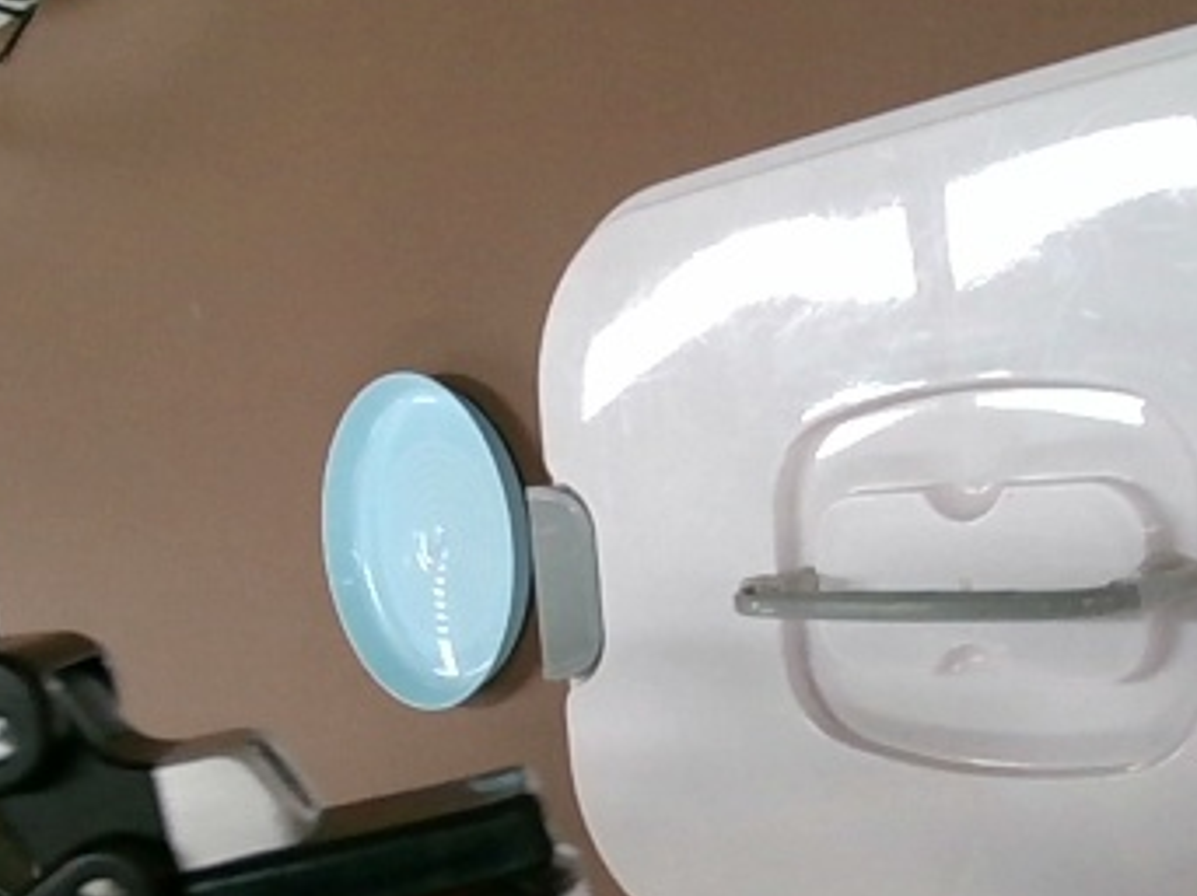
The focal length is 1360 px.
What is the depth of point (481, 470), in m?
0.69
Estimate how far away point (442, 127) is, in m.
0.70
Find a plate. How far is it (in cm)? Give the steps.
Pixel: (425, 537)
Opposite edges: (425, 376), (425, 708)
Size in pixels = 708 - 376 = 332 px
Real size ~ 18.2 cm
Depth = focal length * real size / size in pixels = 1360 * 18.2 / 332 = 74.6 cm
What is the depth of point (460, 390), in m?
0.72
